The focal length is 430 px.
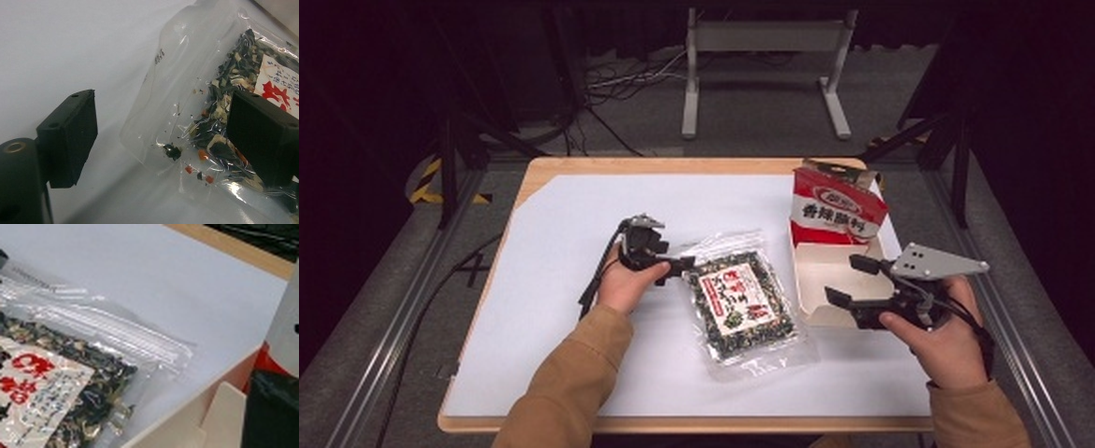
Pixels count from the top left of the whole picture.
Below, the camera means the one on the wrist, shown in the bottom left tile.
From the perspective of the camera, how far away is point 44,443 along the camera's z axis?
25.1 centimetres

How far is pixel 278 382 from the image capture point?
95 millimetres

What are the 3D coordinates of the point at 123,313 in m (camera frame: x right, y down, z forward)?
(-0.023, -0.018, 0.357)

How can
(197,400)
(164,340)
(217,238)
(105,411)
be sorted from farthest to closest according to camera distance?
(217,238) → (164,340) → (105,411) → (197,400)

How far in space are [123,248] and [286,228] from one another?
1.841 m

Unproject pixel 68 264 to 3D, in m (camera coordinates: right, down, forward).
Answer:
(-0.084, -0.073, 0.436)

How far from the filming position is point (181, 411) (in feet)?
0.796

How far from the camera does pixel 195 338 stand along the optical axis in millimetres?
374

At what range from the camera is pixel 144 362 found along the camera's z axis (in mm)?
324

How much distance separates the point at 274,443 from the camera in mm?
90

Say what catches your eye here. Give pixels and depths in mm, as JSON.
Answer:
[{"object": "bag", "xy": [1, 400], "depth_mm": 268}]

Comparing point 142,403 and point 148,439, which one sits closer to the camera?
point 148,439

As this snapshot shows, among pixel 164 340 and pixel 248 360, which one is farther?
pixel 164 340

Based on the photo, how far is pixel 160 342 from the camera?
340 mm

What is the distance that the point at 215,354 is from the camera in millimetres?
362

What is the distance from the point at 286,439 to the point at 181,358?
251 mm

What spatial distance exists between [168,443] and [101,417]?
5.1cm

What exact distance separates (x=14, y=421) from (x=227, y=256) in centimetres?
31.2
